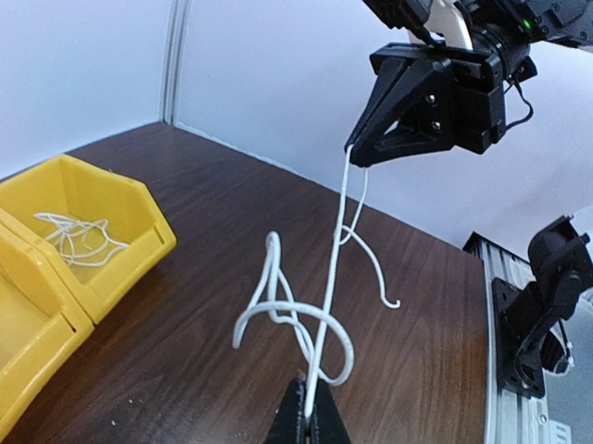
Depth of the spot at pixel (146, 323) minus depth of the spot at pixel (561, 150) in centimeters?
About -13.8 cm

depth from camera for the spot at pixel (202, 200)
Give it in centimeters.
About 40.6 cm

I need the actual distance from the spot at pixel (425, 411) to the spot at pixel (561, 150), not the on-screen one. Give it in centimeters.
About 45.1 cm

